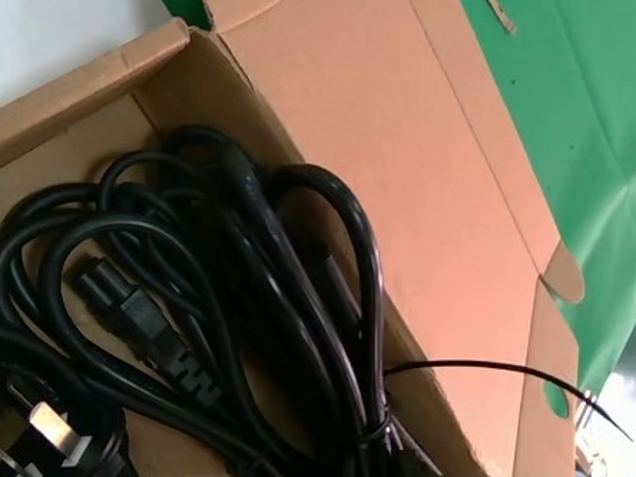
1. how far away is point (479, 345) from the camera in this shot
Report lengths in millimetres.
around 267mm
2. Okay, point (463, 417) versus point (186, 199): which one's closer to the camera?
point (186, 199)
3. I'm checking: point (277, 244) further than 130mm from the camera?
yep
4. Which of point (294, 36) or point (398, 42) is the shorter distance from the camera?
point (294, 36)
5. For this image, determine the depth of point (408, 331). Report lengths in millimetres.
around 216mm
